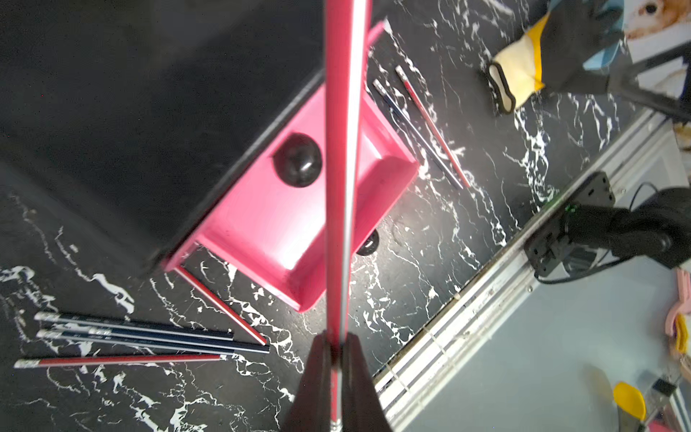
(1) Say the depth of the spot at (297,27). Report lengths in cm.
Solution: That's 10.8 centimetres.
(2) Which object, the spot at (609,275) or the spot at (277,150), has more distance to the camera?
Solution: The spot at (609,275) is the farther one.
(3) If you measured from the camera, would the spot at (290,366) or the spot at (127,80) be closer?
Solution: The spot at (127,80) is closer.
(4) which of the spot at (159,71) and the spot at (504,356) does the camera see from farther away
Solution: the spot at (504,356)
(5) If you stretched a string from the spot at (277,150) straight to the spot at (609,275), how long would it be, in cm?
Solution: Somewhere around 65.4 centimetres.
